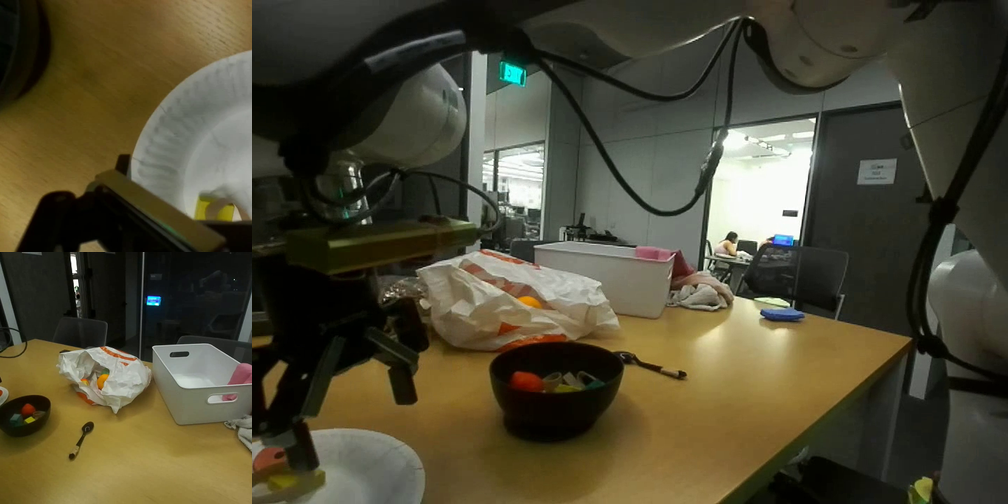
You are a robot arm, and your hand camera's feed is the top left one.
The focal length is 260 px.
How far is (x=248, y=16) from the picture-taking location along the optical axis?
194 millimetres

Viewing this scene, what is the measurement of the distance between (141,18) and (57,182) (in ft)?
0.518

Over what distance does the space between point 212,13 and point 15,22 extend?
0.509 ft

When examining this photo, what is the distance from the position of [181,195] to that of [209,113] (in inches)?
2.87

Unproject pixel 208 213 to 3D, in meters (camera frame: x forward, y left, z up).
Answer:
(0.208, -0.068, -0.072)

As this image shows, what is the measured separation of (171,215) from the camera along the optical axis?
8.7cm

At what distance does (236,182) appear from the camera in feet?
0.674

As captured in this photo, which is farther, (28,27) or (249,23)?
(249,23)

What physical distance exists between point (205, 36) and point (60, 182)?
0.574 feet

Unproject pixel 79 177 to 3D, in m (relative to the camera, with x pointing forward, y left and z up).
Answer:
(0.233, 0.040, -0.045)

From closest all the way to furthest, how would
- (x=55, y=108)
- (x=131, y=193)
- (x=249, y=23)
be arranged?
1. (x=131, y=193)
2. (x=249, y=23)
3. (x=55, y=108)

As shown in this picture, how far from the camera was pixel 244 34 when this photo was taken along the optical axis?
0.196 meters

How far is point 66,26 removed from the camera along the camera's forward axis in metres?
0.222

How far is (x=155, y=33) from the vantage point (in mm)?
209

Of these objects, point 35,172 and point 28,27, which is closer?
point 28,27

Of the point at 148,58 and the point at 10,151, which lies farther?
the point at 10,151

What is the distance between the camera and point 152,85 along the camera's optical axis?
213mm

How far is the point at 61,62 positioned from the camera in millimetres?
226

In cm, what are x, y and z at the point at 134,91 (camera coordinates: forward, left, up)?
(21.7, -0.8, 2.9)

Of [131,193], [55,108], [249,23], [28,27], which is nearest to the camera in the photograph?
[131,193]

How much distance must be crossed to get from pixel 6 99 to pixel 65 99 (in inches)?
2.20

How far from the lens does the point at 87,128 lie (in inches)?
8.95

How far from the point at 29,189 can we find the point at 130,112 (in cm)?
11.6
